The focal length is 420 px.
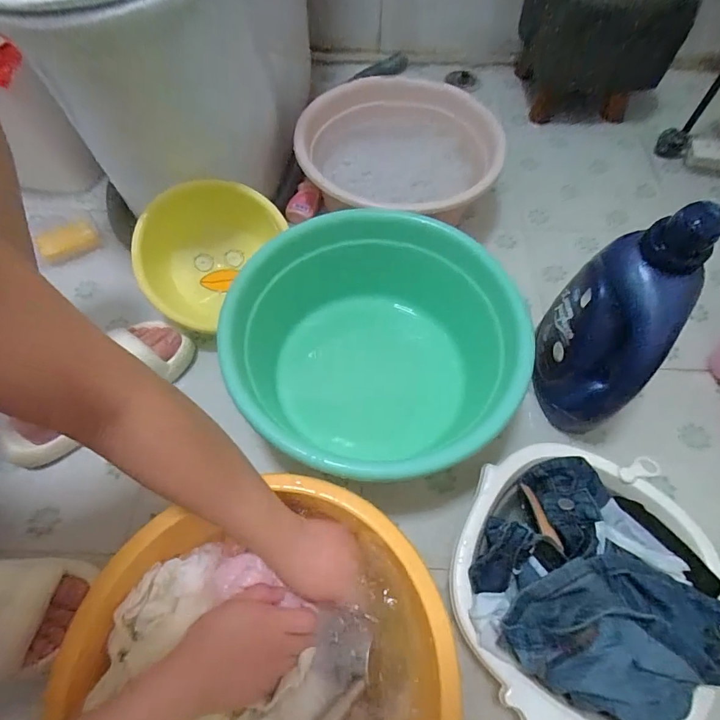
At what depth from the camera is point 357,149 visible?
0.739m

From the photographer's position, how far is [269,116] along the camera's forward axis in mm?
842

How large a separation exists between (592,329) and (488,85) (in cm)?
84.0

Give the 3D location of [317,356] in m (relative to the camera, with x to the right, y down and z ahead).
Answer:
(-0.074, -0.006, 0.734)

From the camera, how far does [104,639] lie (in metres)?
0.395

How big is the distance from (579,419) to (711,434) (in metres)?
0.236

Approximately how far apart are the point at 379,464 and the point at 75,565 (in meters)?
0.385

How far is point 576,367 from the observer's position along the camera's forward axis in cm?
56.0

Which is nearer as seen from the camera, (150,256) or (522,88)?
(150,256)

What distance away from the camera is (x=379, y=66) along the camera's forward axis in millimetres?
1087

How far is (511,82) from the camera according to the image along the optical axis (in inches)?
40.86

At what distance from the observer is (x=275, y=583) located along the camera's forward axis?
426mm

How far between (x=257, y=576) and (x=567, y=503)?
0.341 meters

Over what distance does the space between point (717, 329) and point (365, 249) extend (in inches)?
24.56

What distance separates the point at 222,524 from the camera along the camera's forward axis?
1.246 feet

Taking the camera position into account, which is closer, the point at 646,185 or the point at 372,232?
the point at 372,232

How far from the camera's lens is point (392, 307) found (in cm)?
72.2

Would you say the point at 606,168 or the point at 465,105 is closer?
the point at 465,105

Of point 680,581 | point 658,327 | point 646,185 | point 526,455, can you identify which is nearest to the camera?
point 680,581

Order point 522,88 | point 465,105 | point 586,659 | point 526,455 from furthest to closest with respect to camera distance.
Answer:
point 522,88 → point 465,105 → point 526,455 → point 586,659

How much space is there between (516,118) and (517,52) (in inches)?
7.56

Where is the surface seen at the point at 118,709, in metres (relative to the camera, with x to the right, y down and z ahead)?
(-0.177, 0.256, 0.308)

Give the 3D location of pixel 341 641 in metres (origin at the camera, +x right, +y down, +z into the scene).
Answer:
(-0.019, 0.282, 0.420)
